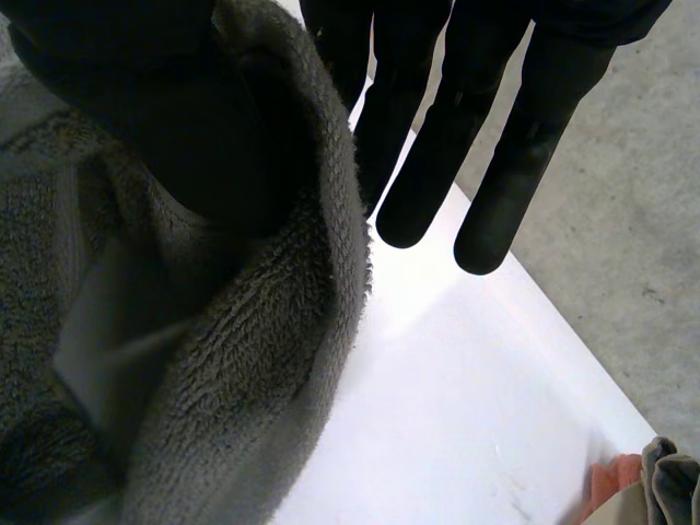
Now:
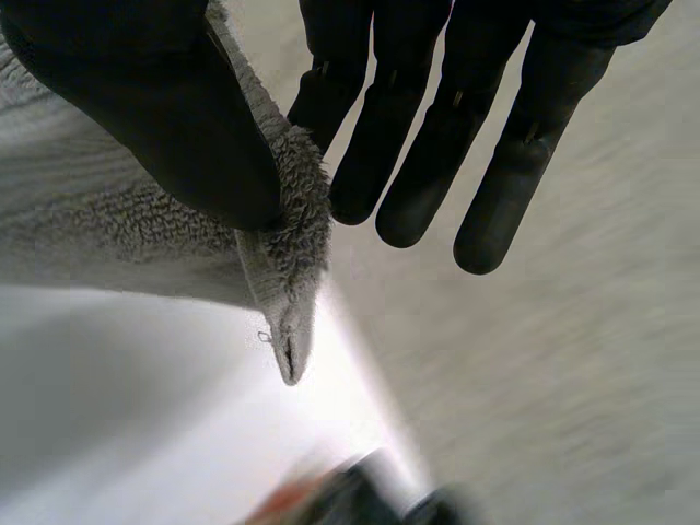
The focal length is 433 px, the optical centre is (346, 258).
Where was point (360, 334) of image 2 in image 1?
[576, 327]
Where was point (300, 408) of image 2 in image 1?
[568, 398]
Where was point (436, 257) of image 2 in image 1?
[655, 236]
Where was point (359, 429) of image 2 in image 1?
[614, 418]
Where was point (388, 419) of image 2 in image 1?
[630, 409]
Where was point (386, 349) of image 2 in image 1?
[609, 338]
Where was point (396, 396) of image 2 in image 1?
[629, 386]
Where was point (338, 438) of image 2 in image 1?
[604, 426]
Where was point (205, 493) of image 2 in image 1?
[543, 473]
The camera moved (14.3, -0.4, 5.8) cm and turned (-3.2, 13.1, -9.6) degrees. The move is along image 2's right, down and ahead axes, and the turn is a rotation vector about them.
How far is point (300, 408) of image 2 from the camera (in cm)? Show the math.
In image 1: (568, 398)
Lens distortion: small
Corrected for the turn = (568, 398) rotated by (3.2, -13.1, 9.6) degrees = (431, 386)
Parallax in x = 431 - 300 = 131 px
Pixels from centre = 431 - 346 = 85 px
Depth = (focal length · move right - pixels from centre · move ahead) / parallax = (433 · 14.3 - 85 · 5.8) / 131 = (6191.9 - 493) / 131 = 5698.9 / 131 = 43.5 cm
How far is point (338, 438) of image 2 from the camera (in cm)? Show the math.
In image 1: (604, 426)
Lens distortion: small
Corrected for the turn = (604, 426) rotated by (3.2, -13.1, 9.6) degrees = (456, 413)
Parallax in x = 456 - 338 = 118 px
Pixels from centre = 456 - 346 = 110 px
Depth = (focal length · move right - pixels from centre · move ahead) / parallax = (433 · 14.3 - 110 · 5.8) / 118 = (6191.9 - 638) / 118 = 5553.9 / 118 = 47.1 cm
